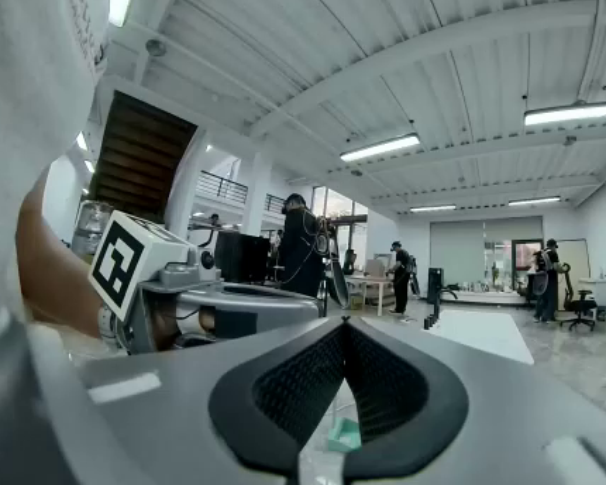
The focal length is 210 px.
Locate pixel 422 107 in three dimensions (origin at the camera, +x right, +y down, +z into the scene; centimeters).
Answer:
(127.4, -150.8, 182.9)

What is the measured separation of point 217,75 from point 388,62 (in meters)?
1.791

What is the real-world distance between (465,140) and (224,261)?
3326 millimetres

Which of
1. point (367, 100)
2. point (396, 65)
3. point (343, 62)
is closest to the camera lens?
point (396, 65)

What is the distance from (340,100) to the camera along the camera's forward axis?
2.064 m

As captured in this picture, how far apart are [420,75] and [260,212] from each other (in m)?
2.619

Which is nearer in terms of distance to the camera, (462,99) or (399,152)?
(462,99)

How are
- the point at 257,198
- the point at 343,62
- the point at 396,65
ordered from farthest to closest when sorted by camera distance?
the point at 257,198, the point at 343,62, the point at 396,65

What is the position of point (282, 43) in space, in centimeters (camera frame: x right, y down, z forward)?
(-27.1, -173.3, 144.1)

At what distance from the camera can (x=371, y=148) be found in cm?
239.8

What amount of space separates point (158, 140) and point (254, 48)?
84.60 inches

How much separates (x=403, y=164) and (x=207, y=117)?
2859 millimetres

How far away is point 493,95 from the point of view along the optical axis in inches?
50.02

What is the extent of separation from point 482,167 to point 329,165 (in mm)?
2787

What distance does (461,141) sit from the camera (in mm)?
2156

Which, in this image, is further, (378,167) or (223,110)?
(378,167)

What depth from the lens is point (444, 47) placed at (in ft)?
3.050

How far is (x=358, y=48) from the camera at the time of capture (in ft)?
4.414

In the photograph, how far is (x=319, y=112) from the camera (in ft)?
7.654

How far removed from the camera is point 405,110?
77.02 inches

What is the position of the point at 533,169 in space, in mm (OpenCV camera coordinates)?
(3858, -1188, 2152)

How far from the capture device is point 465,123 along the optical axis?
180.4cm

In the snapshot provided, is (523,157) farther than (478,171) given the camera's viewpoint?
No
